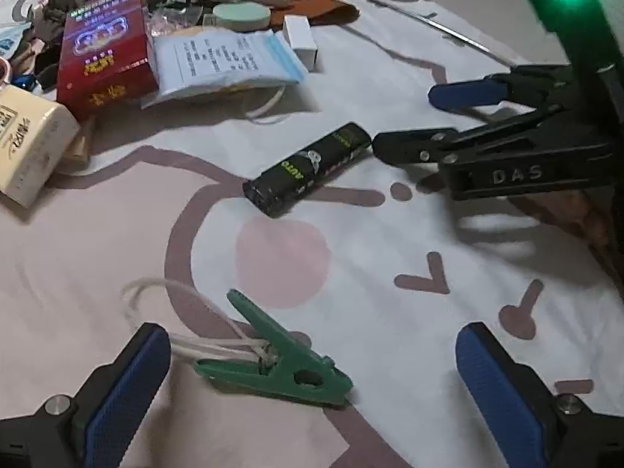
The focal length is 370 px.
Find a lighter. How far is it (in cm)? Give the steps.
Pixel: (307, 169)
Edges: (298, 150), (318, 183)
Size in the image = √((318 − 298)² + (183 − 150)²) = 39 px
True size ≈ 2.0 cm
Distance from the camera = focal length × true size ÷ size in the image = 370 × 2.0 ÷ 39 = 19.0 cm
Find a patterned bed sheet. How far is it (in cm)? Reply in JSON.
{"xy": [374, 443], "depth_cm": 11.0}
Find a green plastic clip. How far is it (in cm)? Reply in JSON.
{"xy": [278, 367], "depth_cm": 11.5}
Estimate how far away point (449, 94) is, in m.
0.234
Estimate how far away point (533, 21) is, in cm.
45.0
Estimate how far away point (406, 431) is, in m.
0.113
